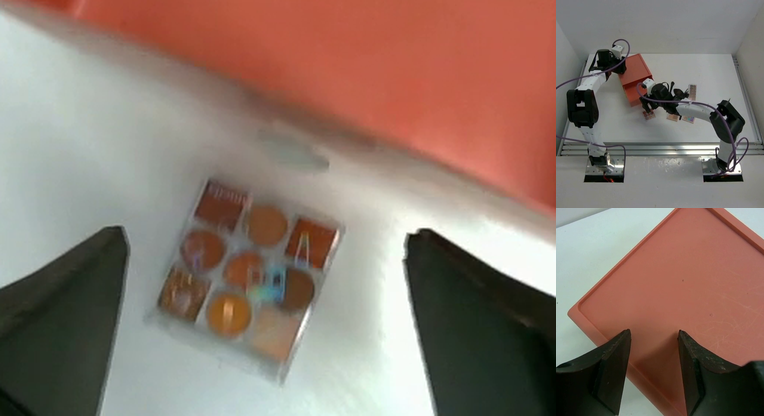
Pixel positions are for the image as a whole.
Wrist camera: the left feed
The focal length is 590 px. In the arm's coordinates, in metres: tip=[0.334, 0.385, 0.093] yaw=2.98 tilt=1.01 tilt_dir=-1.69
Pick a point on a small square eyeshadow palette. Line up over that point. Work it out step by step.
Small square eyeshadow palette: at (248, 274)
Spot straight below the gripper: (283, 243)
Error right in the picture ≈ -0.016 m
Error up in the picture ≈ -0.014 m
Picture right, in the arm's axes = (cos(yaw), sin(yaw)) = (cos(2.98), sin(2.98)) = (-0.987, 0.161)
Picture up, in the arm's axes = (-sin(yaw), cos(yaw)) = (-0.161, -0.987)
Move = error right · picture right + error up · picture up = -0.016 · (-0.987, 0.161) + (-0.014) · (-0.161, -0.987) = (0.018, 0.011) m
Goal = tip + move = (0.334, 0.385) + (0.018, 0.011) = (0.352, 0.396) m
Length of the move = √(0.018² + 0.011²) = 0.021 m
Lined up already (within 0.02 m)? 0.021 ≥ 0.02, so no
